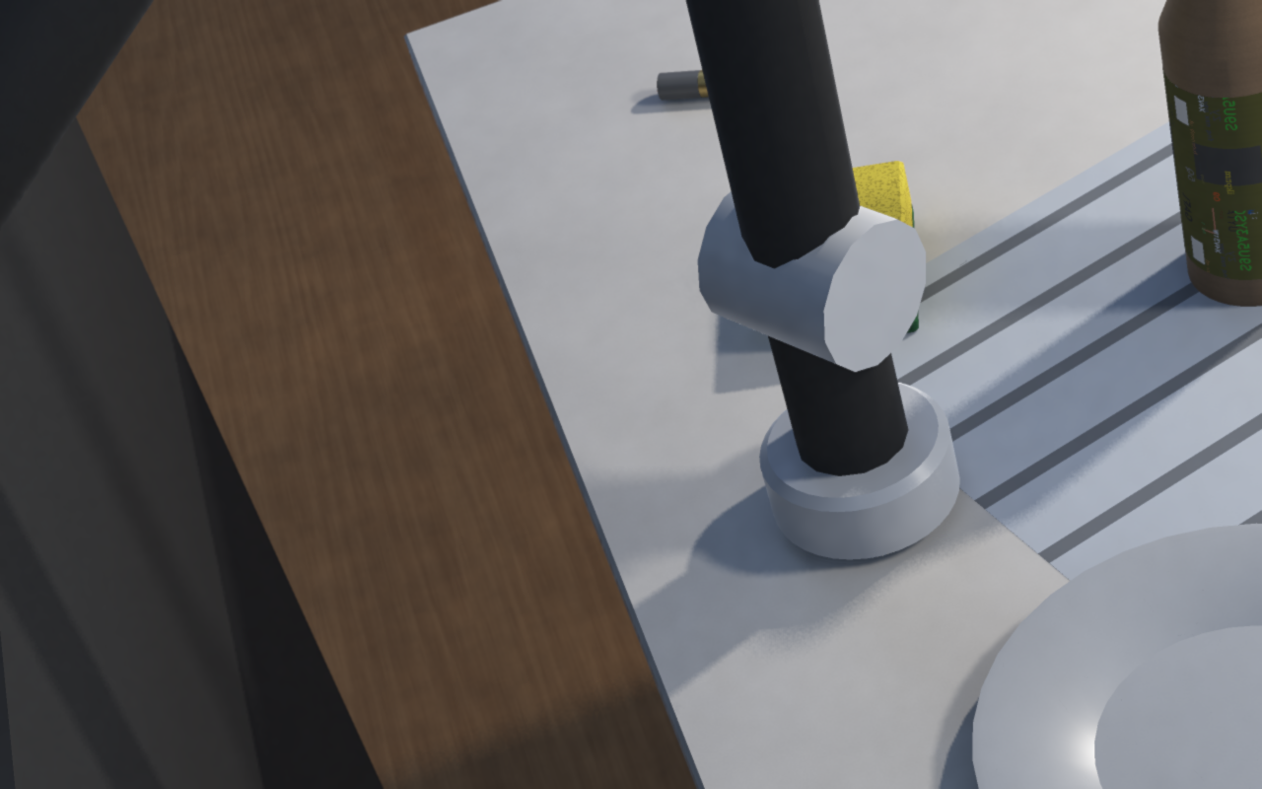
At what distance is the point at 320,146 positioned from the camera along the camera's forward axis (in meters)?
2.680

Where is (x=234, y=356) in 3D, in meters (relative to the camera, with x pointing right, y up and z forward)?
(-0.380, 0.036, 2.436)

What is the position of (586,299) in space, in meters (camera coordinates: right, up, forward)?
(-0.021, 0.045, 1.205)

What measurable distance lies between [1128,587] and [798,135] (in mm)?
217

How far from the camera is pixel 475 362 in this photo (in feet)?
7.679

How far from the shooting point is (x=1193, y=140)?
1045mm

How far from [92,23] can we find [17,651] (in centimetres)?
20.0

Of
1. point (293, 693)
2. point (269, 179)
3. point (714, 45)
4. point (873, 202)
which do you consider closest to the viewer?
point (714, 45)

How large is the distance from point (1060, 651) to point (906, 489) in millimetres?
96

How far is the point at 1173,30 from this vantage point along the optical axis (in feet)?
3.349

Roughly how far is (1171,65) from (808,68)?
0.203 metres

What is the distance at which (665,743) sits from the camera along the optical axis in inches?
76.10

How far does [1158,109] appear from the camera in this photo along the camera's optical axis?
1.210m

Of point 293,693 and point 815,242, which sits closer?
point 815,242

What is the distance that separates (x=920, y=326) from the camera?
3.712ft

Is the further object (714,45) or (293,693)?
(293,693)

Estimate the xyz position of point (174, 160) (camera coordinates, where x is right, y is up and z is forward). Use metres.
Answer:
(-0.491, 0.251, 2.729)

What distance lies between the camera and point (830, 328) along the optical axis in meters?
0.945

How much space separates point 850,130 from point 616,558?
11.77 inches

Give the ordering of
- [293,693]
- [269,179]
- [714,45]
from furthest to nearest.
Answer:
1. [269,179]
2. [293,693]
3. [714,45]

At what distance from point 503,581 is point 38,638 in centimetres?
129.5

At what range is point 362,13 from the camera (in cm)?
286.9
